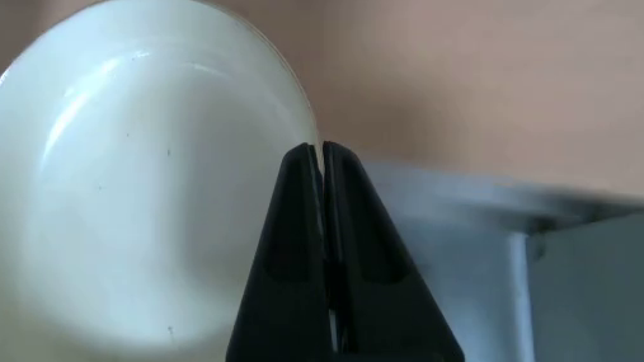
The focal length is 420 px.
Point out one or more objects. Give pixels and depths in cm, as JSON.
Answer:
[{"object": "shallow bowl", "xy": [125, 181], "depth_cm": 16.1}]

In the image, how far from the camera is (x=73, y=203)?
0.161 metres

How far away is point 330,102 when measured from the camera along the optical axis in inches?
8.93

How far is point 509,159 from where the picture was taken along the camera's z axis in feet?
0.661

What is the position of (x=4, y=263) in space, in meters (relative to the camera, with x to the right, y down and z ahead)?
(-0.123, 0.032, 0.152)

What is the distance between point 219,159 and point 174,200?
2.4 centimetres

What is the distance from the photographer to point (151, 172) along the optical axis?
16.0cm

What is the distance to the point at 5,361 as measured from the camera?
0.139 metres

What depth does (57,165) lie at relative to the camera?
163mm

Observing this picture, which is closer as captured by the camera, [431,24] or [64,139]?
[64,139]

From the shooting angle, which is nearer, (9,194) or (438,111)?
(9,194)

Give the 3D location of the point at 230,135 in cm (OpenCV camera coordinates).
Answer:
(-3.4, -1.7, 15.2)

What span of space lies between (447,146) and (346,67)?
0.070 metres

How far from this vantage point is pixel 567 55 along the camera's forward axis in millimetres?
208

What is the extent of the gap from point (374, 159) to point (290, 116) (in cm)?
8.5

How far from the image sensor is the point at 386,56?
0.228m

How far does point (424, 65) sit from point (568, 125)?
72 millimetres
